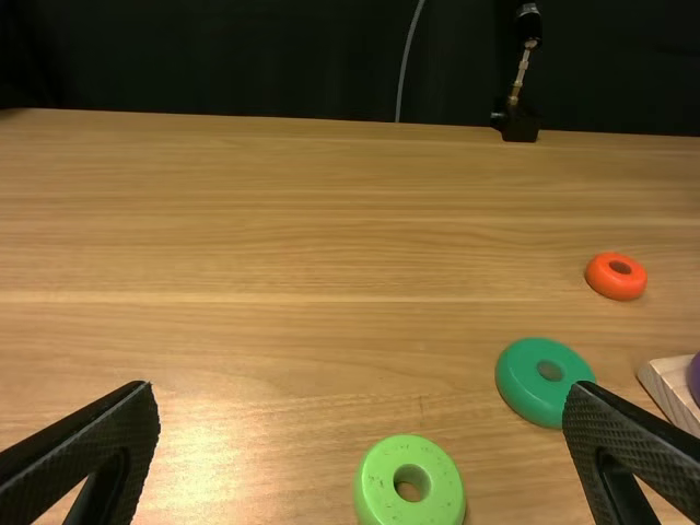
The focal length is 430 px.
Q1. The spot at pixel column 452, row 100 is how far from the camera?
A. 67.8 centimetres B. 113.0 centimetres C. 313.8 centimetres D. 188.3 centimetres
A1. A

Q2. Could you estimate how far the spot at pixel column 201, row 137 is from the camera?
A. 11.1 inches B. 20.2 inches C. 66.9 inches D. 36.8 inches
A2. B

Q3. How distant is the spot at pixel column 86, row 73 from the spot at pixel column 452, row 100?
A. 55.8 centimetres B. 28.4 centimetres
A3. A

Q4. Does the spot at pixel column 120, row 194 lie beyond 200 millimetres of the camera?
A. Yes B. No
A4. A

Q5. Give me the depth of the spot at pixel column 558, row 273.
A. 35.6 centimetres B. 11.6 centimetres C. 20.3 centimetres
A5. A

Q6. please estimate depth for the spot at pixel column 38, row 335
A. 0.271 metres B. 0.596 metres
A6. A

